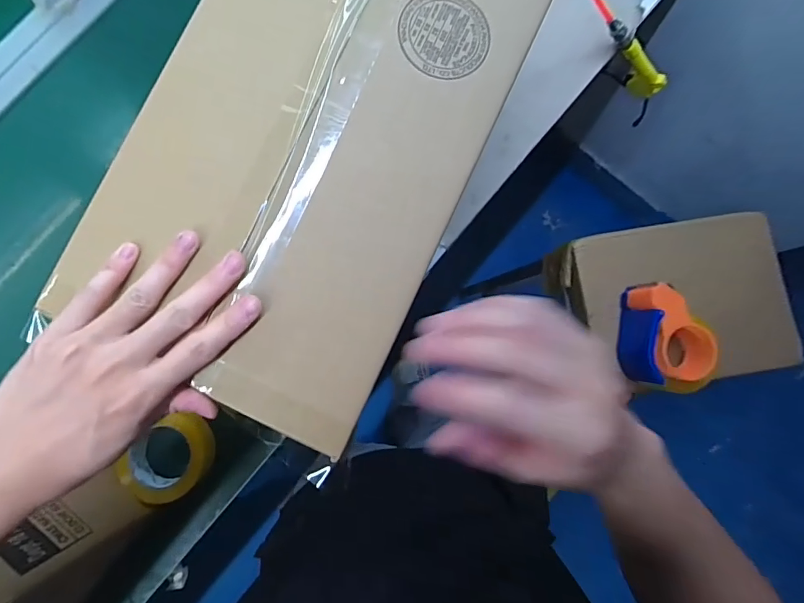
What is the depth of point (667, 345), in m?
0.631
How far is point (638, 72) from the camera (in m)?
0.746
